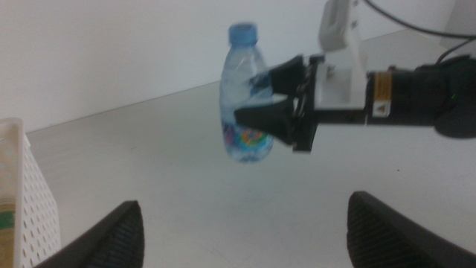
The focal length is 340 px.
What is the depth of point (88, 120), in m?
0.629
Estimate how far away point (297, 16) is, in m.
0.691
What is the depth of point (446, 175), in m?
0.497
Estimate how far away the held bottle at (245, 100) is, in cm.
41.8
